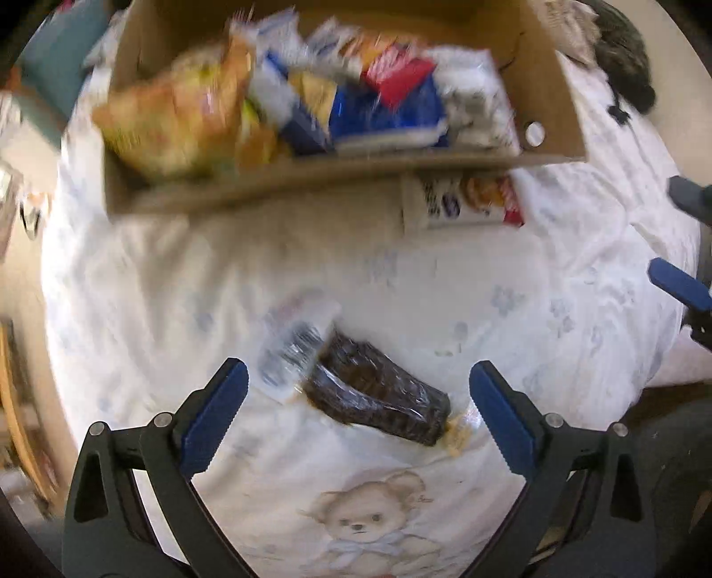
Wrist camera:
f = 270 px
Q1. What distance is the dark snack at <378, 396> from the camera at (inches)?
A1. 6.1

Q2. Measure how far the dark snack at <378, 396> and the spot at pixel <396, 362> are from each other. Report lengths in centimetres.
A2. 2.6

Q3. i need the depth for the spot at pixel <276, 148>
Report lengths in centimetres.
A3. 14.3

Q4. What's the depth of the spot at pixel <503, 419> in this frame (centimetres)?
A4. 7.1

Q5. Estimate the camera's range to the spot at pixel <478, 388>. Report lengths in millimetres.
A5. 91

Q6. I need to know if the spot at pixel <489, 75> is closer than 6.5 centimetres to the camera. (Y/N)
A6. N

